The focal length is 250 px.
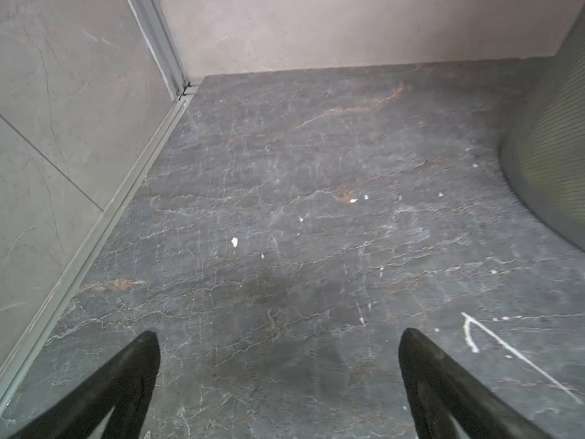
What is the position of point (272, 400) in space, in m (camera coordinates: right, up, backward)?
(-0.015, -0.119, -0.177)

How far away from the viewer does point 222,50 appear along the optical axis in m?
0.436

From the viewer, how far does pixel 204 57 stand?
0.449 meters

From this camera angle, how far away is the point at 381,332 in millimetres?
195

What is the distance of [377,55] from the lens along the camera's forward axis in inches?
16.36

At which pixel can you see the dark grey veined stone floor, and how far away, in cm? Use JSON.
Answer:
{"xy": [271, 190], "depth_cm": 28.0}

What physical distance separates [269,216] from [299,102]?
7.85 inches

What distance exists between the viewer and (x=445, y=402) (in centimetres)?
7.5

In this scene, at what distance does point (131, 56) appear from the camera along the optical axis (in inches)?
14.79

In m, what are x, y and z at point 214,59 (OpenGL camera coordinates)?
(-0.151, 0.286, -0.450)

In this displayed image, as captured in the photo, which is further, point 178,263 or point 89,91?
point 89,91

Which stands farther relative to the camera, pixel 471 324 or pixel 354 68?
pixel 354 68

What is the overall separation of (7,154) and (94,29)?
0.199 m

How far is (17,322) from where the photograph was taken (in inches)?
10.08

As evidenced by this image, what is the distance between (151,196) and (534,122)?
0.399 meters

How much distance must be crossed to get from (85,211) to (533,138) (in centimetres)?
51.1

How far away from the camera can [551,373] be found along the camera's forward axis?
175 millimetres

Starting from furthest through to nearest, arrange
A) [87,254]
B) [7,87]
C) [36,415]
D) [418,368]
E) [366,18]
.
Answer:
[366,18] > [87,254] > [7,87] > [36,415] > [418,368]
